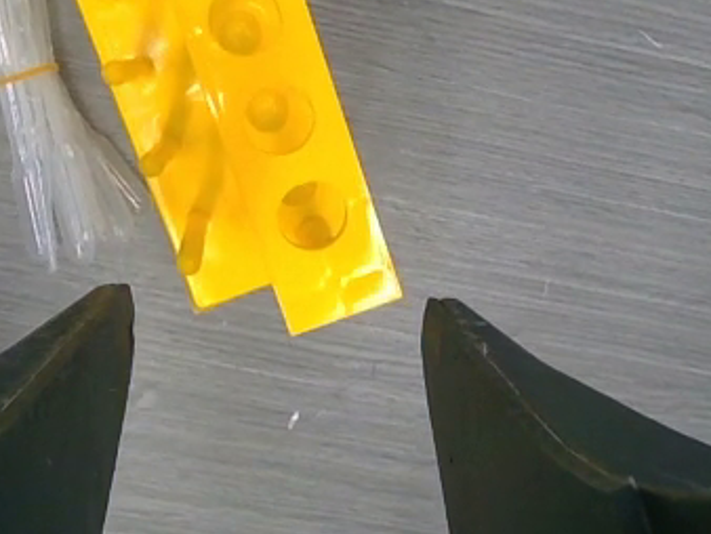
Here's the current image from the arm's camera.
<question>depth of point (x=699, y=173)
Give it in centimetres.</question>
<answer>Point (x=699, y=173) sits about 37.0 centimetres away.</answer>
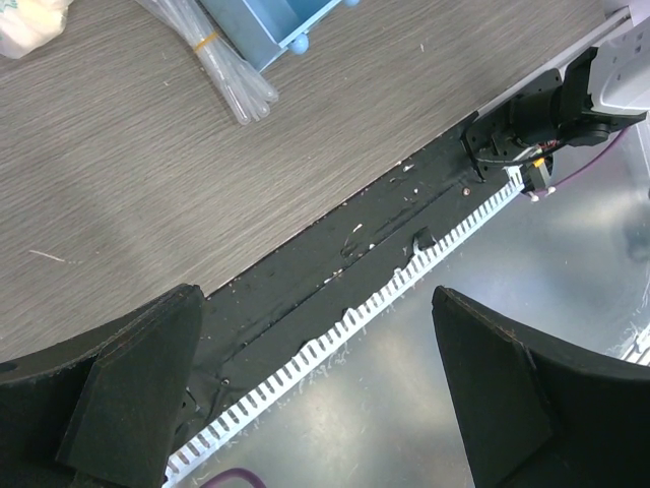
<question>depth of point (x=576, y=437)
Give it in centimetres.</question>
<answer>Point (x=576, y=437) sits about 6.8 centimetres away.</answer>
